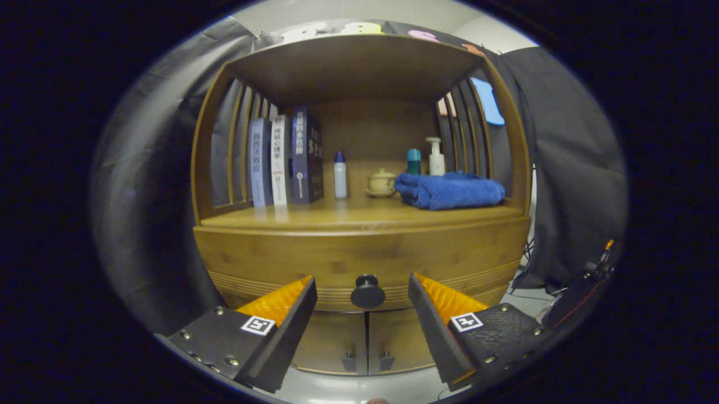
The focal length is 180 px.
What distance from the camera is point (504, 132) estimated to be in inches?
23.12

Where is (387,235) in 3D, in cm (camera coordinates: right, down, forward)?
(2.8, 3.5, 21.1)

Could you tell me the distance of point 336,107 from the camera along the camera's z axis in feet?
1.692

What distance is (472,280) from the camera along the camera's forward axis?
23.0 centimetres

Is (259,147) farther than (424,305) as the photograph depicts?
Yes

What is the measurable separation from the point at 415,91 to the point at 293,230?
1.832 ft

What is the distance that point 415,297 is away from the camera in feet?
0.396

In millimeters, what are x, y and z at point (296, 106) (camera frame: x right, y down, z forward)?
(-232, -406, 510)

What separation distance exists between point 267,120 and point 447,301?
50.8 cm

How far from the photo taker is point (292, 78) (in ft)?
1.060

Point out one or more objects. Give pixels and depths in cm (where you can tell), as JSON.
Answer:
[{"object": "small lidded ceramic pot", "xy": [382, 183], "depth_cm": 44.9}, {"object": "countertop", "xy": [348, 215]}, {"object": "drawer", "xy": [360, 263], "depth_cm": 21.6}, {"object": "teal-capped container", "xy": [413, 161], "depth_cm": 46.2}, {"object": "bamboo cabinet", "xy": [224, 168], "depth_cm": 52.5}, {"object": "pump bottle", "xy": [435, 157], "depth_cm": 46.7}]

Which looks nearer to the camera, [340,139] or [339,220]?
[339,220]

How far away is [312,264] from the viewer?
0.702 feet

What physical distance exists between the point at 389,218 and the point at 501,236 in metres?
0.184

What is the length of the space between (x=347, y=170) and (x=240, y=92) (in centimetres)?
41.5

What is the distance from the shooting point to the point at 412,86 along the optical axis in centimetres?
40.7

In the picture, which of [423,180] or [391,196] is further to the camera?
[391,196]

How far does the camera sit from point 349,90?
44.1 cm
